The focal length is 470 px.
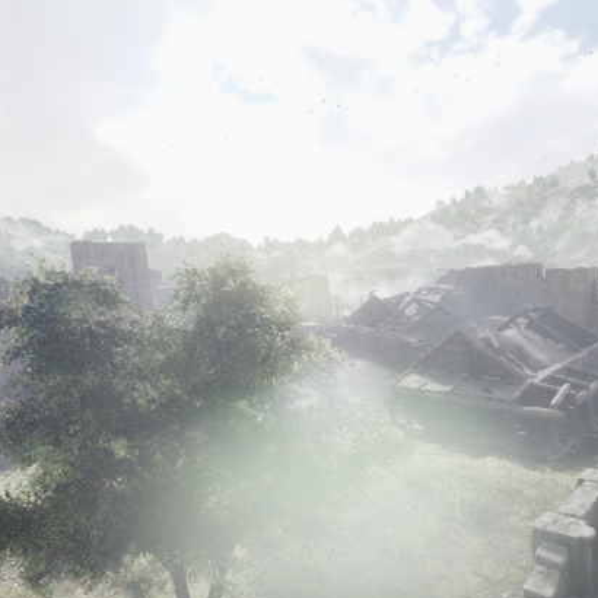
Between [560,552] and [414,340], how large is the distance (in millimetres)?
30186

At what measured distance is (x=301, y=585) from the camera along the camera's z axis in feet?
45.7

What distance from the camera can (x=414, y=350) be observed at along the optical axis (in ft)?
149

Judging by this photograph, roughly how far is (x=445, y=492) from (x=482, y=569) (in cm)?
497

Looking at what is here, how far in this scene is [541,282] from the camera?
239 feet

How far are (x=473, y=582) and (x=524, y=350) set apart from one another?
20.5m

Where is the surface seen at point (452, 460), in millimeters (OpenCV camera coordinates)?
(8207, 8650, 23582)

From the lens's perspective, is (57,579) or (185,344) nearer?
(185,344)

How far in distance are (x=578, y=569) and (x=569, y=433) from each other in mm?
14721

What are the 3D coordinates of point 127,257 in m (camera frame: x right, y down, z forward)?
(-14.77, -3.29, 42.18)

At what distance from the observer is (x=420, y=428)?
99.5ft

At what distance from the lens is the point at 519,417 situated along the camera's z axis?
27.6 m

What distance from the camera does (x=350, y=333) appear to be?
2166 inches

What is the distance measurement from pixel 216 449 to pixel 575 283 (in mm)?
58999

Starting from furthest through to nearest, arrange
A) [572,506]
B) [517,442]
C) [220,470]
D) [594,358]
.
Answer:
[594,358], [517,442], [572,506], [220,470]

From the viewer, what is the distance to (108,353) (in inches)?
365

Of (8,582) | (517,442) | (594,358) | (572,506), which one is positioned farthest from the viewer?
(594,358)

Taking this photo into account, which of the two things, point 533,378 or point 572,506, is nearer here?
point 572,506

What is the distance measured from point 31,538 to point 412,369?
2864cm

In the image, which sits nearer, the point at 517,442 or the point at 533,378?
the point at 517,442

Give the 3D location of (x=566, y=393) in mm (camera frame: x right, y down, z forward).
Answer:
(15194, 5439, 25137)

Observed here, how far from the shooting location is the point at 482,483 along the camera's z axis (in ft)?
66.5

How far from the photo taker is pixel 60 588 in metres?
13.8
